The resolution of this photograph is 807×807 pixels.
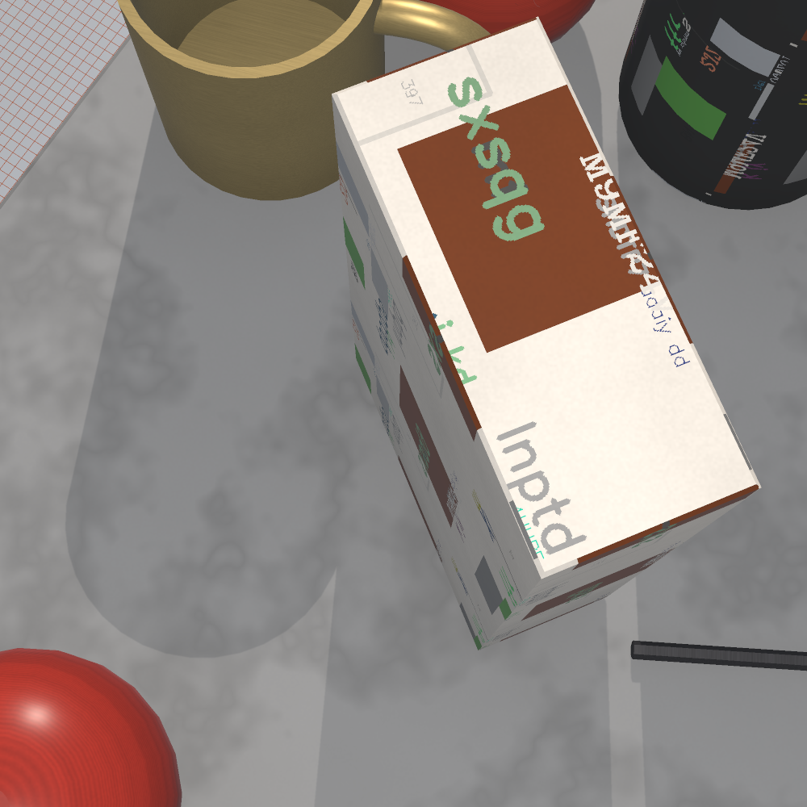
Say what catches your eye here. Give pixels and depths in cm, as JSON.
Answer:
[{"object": "mug", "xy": [273, 104], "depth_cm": 37.1}]

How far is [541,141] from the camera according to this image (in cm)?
24.9

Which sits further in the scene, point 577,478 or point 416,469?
point 416,469

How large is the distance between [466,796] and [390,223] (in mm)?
204

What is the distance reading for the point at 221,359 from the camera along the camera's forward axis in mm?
422

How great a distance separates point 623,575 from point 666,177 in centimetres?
14.6

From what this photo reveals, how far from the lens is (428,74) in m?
0.251

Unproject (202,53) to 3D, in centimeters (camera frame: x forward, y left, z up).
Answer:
(44.0, 6.1, 10.6)

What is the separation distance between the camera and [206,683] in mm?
401

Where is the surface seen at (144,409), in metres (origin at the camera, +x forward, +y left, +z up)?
(0.419, 0.075, -0.002)

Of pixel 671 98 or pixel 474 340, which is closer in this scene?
pixel 474 340

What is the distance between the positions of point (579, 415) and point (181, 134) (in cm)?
20.9

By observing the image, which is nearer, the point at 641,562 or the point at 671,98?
the point at 641,562

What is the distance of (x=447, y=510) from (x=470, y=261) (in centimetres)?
10.4

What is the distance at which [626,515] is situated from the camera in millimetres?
234

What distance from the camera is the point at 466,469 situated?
0.887 ft

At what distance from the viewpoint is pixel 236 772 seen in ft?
1.297

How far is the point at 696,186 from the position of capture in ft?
1.379
